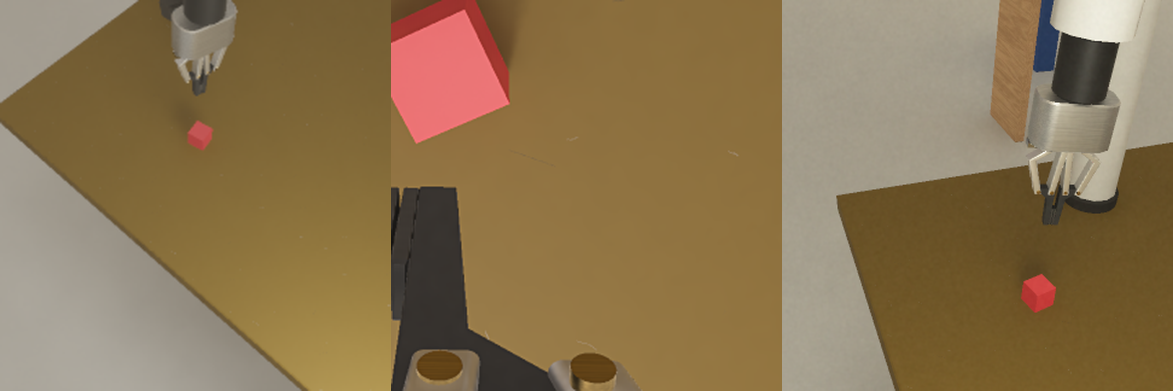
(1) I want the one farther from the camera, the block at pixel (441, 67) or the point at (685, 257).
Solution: The point at (685, 257)
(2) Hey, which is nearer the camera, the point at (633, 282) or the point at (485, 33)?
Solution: The point at (485, 33)
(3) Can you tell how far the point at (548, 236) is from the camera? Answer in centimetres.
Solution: About 26.1 cm
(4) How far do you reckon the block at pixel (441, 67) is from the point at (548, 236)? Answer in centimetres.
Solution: About 8.2 cm
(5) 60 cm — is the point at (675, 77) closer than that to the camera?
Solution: Yes
